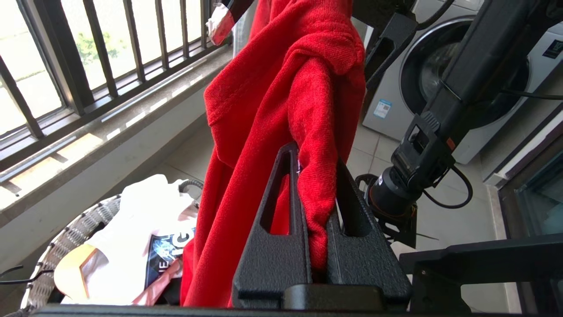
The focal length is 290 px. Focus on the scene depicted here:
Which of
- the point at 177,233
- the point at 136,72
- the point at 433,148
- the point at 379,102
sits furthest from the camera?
the point at 379,102

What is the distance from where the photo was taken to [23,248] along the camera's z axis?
2.547 feet

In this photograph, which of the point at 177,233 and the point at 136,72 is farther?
the point at 136,72

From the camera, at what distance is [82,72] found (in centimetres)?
83.9

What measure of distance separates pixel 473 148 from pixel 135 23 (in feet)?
5.327

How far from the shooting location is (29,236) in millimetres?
779

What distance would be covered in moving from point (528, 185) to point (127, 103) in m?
1.714

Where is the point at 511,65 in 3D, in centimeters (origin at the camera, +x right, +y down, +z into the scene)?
(29.3, -12.2, 36.1)

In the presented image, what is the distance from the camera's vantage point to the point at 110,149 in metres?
0.908

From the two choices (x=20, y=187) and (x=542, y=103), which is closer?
(x=20, y=187)

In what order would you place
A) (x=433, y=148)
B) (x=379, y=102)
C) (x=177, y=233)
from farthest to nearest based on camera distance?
1. (x=379, y=102)
2. (x=177, y=233)
3. (x=433, y=148)

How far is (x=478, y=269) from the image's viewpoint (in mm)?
237

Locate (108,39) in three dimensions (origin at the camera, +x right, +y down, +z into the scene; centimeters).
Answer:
(-55.8, -39.5, 91.4)

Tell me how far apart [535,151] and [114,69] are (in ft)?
5.806

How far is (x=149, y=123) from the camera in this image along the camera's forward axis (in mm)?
1031

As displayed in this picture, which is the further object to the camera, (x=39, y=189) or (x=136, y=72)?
(x=136, y=72)

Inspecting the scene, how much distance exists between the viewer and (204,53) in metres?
1.299

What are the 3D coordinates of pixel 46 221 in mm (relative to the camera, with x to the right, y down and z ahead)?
(-672, 171, 810)

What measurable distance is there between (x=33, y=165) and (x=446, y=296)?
983 millimetres

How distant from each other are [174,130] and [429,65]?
117.3 centimetres

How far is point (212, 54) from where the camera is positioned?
4.421 ft

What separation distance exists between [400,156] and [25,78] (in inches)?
37.88

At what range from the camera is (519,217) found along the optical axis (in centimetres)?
123.6
